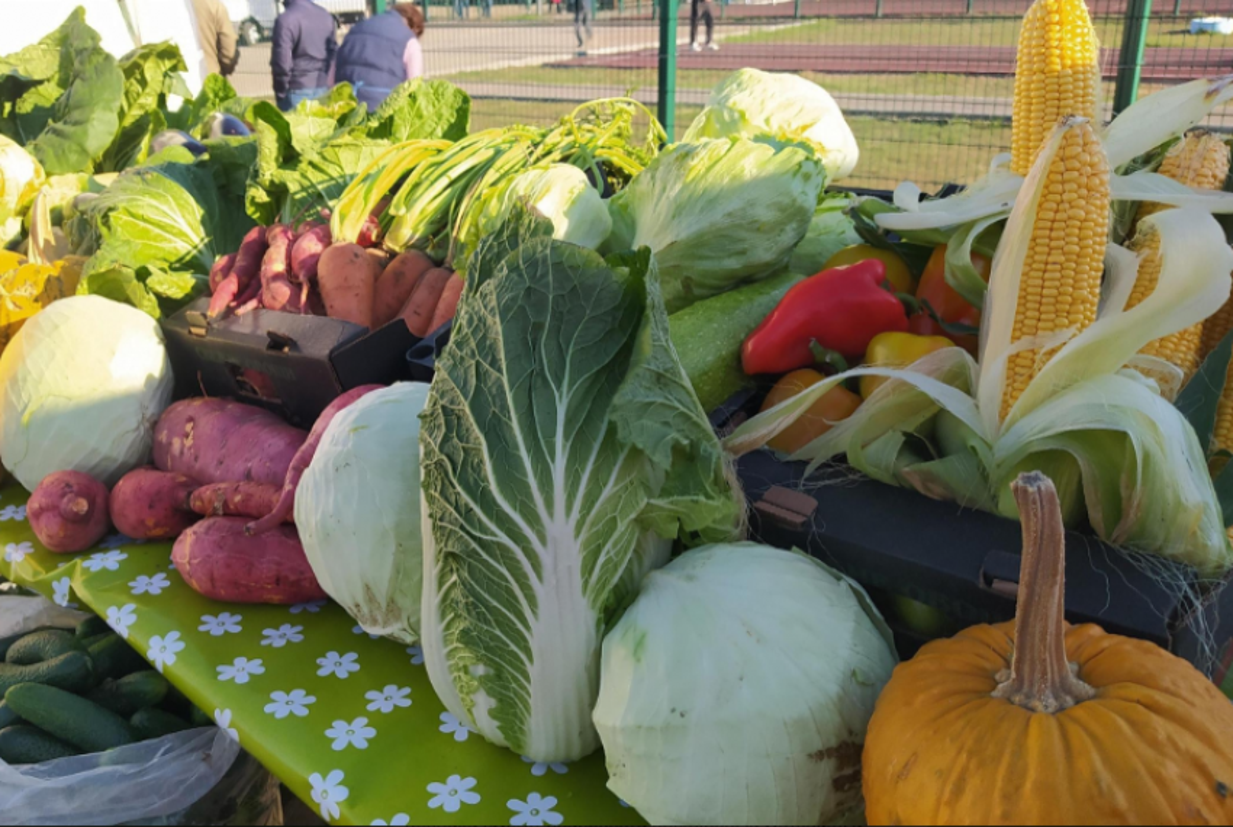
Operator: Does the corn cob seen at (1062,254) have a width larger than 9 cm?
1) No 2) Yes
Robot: 1
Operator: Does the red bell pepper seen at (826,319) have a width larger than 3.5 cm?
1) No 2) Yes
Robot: 2
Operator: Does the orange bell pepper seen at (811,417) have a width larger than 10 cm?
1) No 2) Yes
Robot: 1
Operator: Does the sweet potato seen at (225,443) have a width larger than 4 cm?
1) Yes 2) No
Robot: 1
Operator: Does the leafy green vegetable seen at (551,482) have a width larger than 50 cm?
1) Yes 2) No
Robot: 2
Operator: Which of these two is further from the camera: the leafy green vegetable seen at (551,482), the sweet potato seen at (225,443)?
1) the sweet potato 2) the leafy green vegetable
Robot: 1
